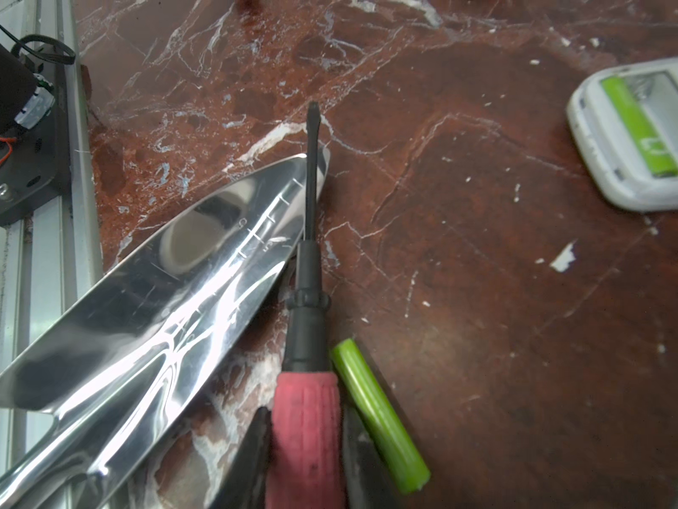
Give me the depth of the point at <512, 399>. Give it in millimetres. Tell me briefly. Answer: It's 98 mm away.
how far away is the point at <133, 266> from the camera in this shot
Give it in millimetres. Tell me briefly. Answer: It's roughly 112 mm from the lens.
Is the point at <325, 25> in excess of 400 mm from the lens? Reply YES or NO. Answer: NO
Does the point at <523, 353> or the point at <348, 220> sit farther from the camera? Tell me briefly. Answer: The point at <348, 220> is further away.
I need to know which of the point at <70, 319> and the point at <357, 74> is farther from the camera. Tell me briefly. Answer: The farther one is the point at <357, 74>.
